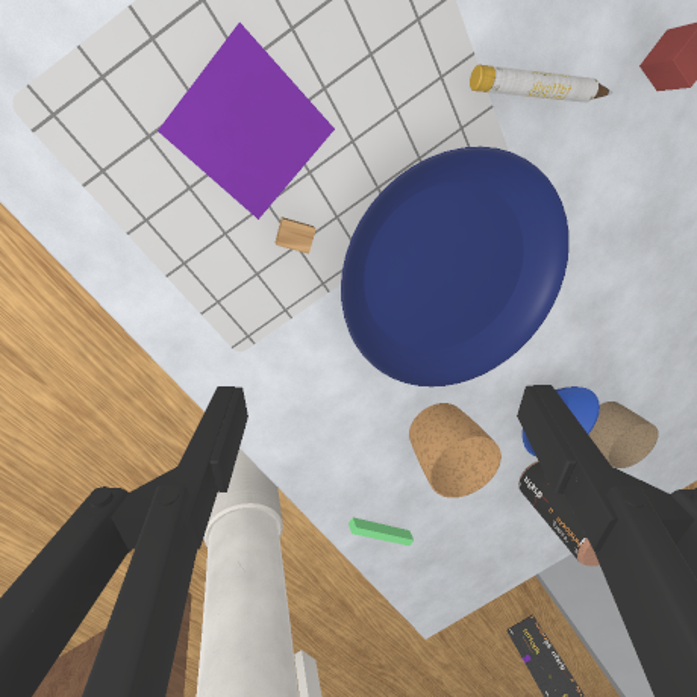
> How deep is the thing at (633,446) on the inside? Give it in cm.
4 centimetres
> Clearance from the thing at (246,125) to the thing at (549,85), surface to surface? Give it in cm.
12 centimetres
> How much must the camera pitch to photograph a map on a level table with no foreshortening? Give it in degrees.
30 degrees
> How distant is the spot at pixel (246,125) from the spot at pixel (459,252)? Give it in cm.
22 centimetres
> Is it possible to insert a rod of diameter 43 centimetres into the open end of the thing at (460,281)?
no
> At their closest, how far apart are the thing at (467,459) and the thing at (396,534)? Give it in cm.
12 centimetres
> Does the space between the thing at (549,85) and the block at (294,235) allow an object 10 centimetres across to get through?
yes
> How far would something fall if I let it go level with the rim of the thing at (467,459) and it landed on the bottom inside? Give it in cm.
7 centimetres
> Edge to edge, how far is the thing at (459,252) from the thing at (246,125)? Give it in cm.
6 centimetres
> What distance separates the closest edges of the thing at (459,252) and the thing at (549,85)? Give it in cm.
4 centimetres
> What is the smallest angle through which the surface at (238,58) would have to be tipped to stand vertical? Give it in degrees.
90 degrees
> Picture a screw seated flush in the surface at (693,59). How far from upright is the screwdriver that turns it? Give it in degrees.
0 degrees
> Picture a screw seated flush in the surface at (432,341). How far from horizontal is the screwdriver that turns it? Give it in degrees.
89 degrees
